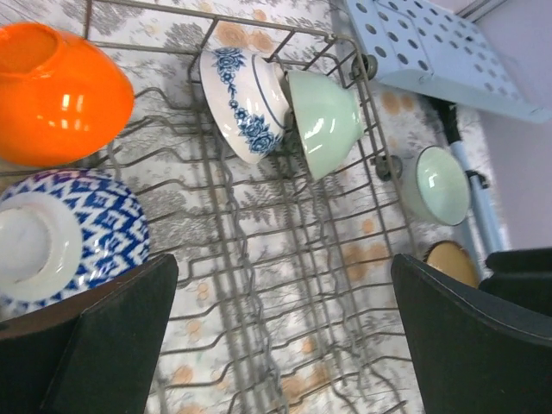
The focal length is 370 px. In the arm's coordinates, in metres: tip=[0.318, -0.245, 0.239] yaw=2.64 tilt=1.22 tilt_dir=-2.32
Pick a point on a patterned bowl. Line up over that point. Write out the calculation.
Patterned bowl: at (62, 241)
Spot straight below the gripper: (152, 288)
Offset right in the image ≈ -0.077 m
Offset up in the image ≈ 0.022 m
Image right, in the arm's axes = (cos(yaw), sin(yaw)) = (cos(2.64), sin(2.64)) = (-0.877, 0.481)
Image up, in the arm's axes = (-sin(yaw), cos(yaw)) = (-0.481, -0.877)
Move = offset right × image right + offset up × image up = -0.077 × (-0.877, 0.481) + 0.022 × (-0.481, -0.877) = (0.057, -0.056) m
Goal = tip + move = (0.318, -0.245) + (0.057, -0.056) = (0.375, -0.301) m
Distance to move = √(0.057² + (-0.056)²) = 0.080 m
Lined up to begin with (within 0.02 m)? 0.080 ≥ 0.02, so no
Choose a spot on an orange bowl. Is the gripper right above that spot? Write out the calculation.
Orange bowl: at (49, 90)
Spot straight below the gripper: (152, 288)
Offset right in the image ≈ -0.100 m
Offset up in the image ≈ 0.126 m
Image right, in the arm's axes = (cos(yaw), sin(yaw)) = (cos(2.64), sin(2.64)) = (-0.877, 0.481)
Image up, in the arm's axes = (-sin(yaw), cos(yaw)) = (-0.481, -0.877)
Move = offset right × image right + offset up × image up = -0.100 × (-0.877, 0.481) + 0.126 × (-0.481, -0.877) = (0.027, -0.159) m
Goal = tip + move = (0.318, -0.245) + (0.027, -0.159) = (0.345, -0.404) m
Distance to move = √(0.027² + (-0.159)²) = 0.161 m
Lined up (within 0.02 m)? 0.161 ≥ 0.02, so no
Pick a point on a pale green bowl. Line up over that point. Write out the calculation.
Pale green bowl: at (323, 103)
Spot straight below the gripper: (152, 288)
Offset right in the image ≈ 0.117 m
Offset up in the image ≈ 0.171 m
Image right, in the arm's axes = (cos(yaw), sin(yaw)) = (cos(2.64), sin(2.64)) = (-0.877, 0.481)
Image up, in the arm's axes = (-sin(yaw), cos(yaw)) = (-0.481, -0.877)
Move = offset right × image right + offset up × image up = 0.117 × (-0.877, 0.481) + 0.171 × (-0.481, -0.877) = (-0.185, -0.094) m
Goal = tip + move = (0.318, -0.245) + (-0.185, -0.094) = (0.133, -0.339) m
Distance to move = √((-0.185)² + (-0.094)²) = 0.208 m
Lined up to begin with (within 0.02 m)? 0.208 ≥ 0.02, so no
